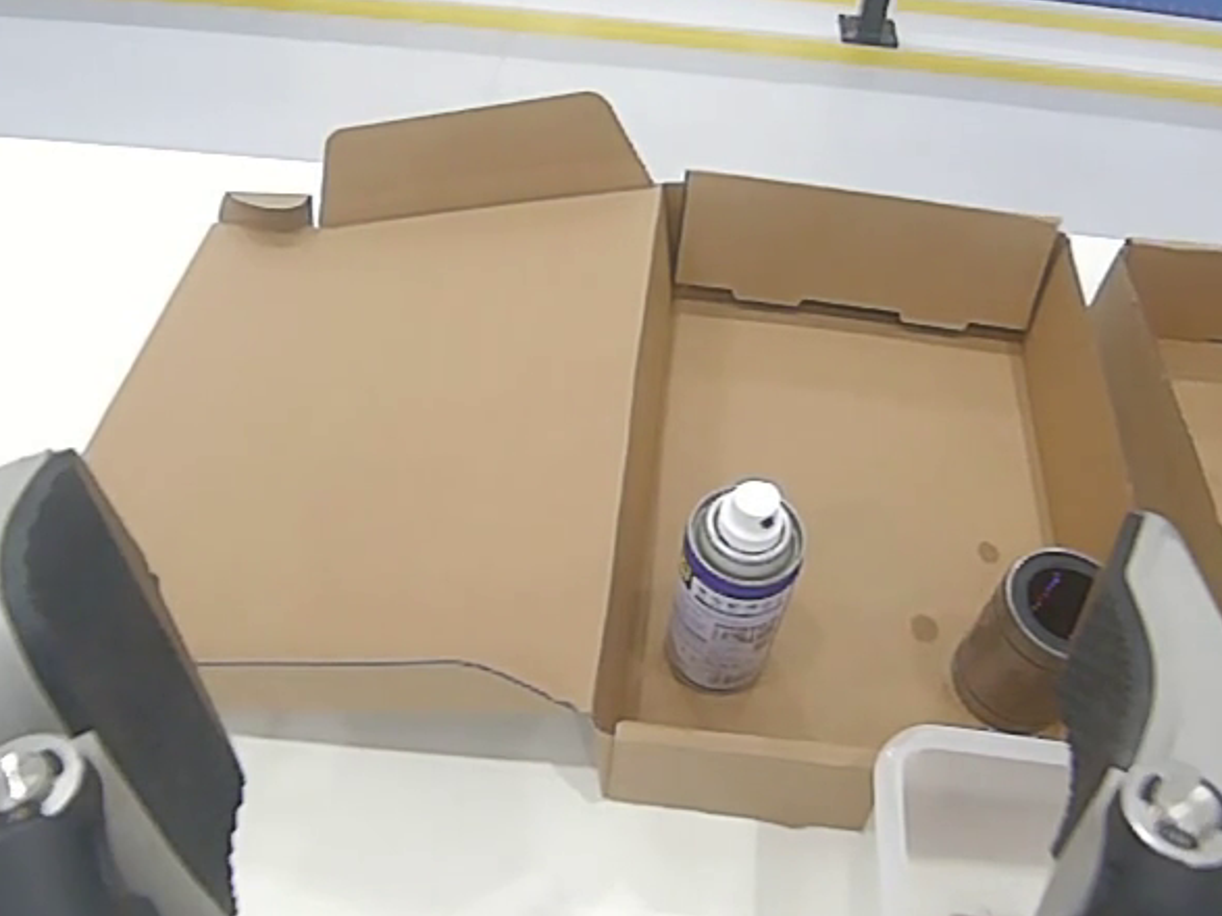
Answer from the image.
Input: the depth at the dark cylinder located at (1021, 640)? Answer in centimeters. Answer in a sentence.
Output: From the viewpoint of this photo, the dark cylinder located at (1021, 640) is 38.0 centimeters away.
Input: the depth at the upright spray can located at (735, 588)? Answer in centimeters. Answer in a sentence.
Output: From the viewpoint of this photo, the upright spray can located at (735, 588) is 35.7 centimeters away.
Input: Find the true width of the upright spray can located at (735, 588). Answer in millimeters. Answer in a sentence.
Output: The upright spray can located at (735, 588) is approximately 40 millimeters in width.
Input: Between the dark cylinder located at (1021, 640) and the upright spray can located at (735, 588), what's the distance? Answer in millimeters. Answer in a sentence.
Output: The real-world distance between the dark cylinder located at (1021, 640) and the upright spray can located at (735, 588) is approximately 117 millimeters.
